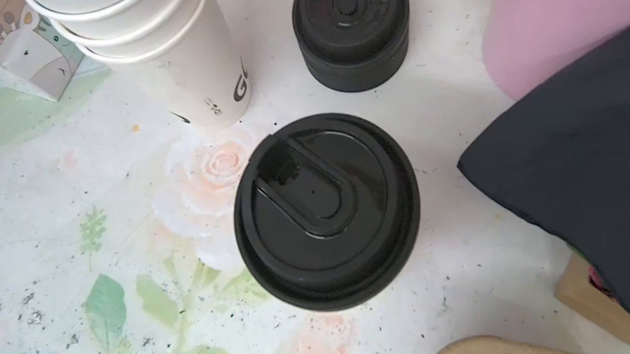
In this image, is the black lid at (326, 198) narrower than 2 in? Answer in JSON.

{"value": false}

